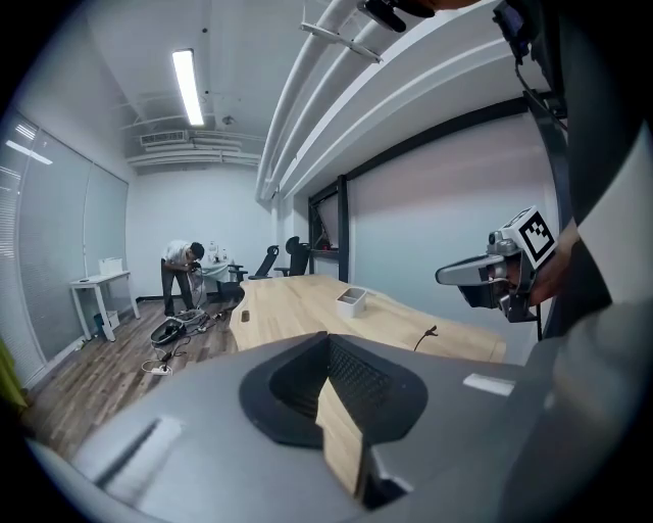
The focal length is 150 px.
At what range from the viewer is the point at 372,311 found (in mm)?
652

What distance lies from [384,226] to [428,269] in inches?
20.70

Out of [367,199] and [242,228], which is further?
[242,228]

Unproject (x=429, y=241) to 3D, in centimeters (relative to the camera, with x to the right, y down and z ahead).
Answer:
(70.5, -11.4, 92.0)

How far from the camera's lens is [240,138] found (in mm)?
2347

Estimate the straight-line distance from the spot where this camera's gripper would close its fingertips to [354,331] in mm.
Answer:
447

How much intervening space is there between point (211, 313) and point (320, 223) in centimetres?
239.1

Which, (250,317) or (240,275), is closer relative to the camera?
(250,317)

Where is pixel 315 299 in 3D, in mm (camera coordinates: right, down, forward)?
(-49, 226, 818)

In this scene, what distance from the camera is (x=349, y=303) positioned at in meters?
0.656

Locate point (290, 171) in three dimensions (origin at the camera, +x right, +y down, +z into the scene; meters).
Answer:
(-0.512, -1.295, 2.070)

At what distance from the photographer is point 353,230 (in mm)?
1668

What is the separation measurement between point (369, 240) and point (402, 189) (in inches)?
21.91

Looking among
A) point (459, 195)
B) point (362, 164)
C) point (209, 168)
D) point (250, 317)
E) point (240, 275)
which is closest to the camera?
point (250, 317)

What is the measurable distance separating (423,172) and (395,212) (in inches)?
14.96

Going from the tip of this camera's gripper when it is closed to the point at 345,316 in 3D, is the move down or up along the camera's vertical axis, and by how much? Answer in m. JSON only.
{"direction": "down", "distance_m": 0.188}

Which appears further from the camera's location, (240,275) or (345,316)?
(240,275)

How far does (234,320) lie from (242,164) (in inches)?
140.77

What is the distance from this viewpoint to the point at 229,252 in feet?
9.318

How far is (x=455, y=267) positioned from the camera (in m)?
0.179

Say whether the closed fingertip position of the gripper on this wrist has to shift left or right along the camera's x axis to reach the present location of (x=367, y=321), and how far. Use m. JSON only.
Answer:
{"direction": "right", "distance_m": 0.160}

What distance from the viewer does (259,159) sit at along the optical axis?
267.1cm

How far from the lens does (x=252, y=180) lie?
300.7cm

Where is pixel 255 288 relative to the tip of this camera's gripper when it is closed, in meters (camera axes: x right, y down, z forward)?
(-0.492, 0.158, 0.900)

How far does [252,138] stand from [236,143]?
33.6 centimetres

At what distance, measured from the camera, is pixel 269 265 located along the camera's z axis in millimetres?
2171

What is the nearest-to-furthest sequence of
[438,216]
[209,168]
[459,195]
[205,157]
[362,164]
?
1. [459,195]
2. [438,216]
3. [362,164]
4. [205,157]
5. [209,168]
